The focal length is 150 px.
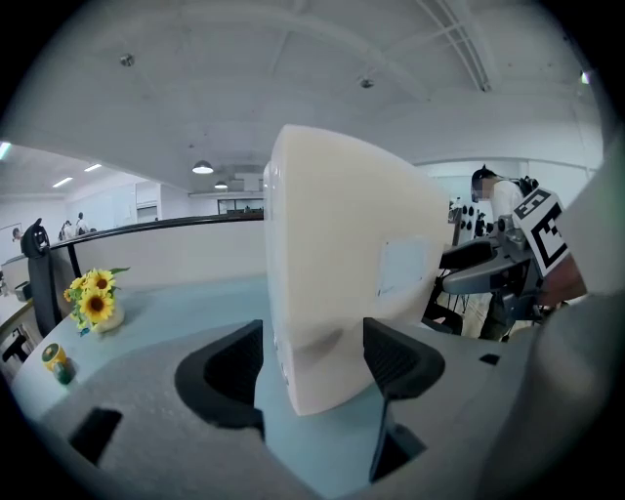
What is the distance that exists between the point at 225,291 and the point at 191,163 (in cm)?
564.2

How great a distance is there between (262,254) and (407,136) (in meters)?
3.702

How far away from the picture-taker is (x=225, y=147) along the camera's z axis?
12.120 ft

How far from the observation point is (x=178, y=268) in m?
0.476

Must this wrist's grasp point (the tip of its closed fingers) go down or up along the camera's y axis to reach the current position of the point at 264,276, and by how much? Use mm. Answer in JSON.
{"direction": "down", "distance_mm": 77}

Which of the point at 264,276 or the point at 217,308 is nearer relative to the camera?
the point at 217,308

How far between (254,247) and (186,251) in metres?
0.284

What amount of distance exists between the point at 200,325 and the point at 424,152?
3.843 metres

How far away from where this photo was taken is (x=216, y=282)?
0.531 metres

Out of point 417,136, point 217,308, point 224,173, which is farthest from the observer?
point 224,173

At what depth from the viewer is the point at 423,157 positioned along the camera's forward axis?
89.98 inches

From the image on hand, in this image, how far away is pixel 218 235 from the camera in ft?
1.731

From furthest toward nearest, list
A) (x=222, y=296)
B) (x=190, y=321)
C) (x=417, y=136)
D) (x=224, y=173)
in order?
1. (x=224, y=173)
2. (x=417, y=136)
3. (x=222, y=296)
4. (x=190, y=321)

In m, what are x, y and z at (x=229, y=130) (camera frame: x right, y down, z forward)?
(-2.157, -3.105, 2.984)

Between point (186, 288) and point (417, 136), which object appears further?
point (417, 136)

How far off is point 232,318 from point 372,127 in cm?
442.2

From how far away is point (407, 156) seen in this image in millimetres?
2568

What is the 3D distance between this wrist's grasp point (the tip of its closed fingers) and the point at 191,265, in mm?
632

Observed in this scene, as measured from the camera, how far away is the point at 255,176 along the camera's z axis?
566.9 centimetres

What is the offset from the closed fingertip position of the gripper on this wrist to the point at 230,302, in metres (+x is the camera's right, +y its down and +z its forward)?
(-0.264, 0.124, 0.308)

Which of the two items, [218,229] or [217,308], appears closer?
[217,308]

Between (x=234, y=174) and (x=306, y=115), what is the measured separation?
152.31 inches

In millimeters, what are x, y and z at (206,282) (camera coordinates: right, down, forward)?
(-431, 148, 521)

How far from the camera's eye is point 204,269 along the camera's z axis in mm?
527

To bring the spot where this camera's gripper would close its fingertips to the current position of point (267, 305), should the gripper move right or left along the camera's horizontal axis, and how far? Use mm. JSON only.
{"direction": "left", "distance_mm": 143}

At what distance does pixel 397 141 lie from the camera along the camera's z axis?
2573 mm

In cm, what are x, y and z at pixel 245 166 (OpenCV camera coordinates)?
(-271.2, -333.6, 532.8)
